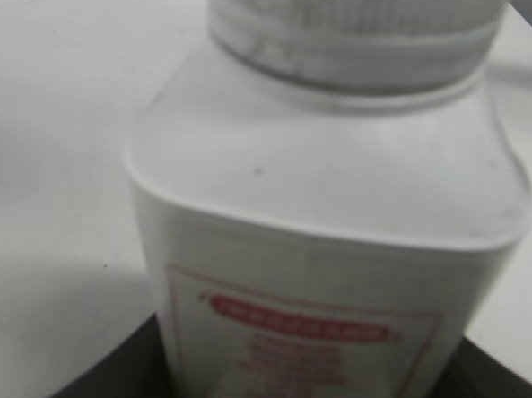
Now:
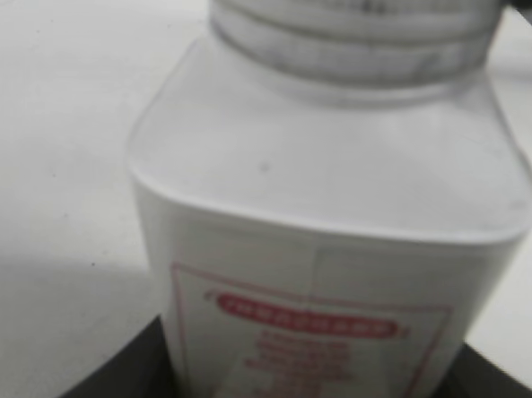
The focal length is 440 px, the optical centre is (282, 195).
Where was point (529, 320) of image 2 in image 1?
out of view
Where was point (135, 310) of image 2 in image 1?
[146, 313]
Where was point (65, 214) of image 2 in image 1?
[80, 216]
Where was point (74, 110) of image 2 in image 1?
[90, 113]
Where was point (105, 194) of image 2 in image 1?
[119, 197]
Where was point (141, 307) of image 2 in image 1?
[152, 311]
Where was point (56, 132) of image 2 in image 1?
[72, 134]
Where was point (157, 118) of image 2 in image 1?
[172, 123]
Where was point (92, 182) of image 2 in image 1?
[107, 184]
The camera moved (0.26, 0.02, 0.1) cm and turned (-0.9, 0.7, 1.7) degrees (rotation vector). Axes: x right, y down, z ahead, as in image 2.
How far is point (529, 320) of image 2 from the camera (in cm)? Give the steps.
Same point in image 1: out of view, so can't triangulate
Depth ≈ 15.7 cm
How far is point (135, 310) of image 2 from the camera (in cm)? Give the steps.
Same point in image 1: (146, 313)
Lens distortion: small
Corrected for the turn = (146, 313) rotated by (0.9, -0.7, -1.7) degrees = (144, 310)
Shift in x = 144 − 135 = 9 px, too small to triangulate
Depth ≈ 13.9 cm
